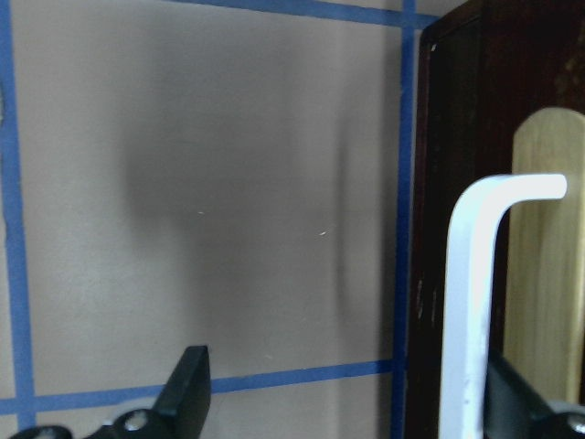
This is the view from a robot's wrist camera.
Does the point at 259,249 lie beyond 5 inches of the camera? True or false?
True.
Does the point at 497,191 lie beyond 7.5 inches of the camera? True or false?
False.
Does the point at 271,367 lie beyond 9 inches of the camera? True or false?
True.
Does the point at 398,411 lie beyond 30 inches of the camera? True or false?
False.
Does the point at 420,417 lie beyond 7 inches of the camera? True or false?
True.
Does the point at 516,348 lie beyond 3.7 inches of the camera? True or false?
True.
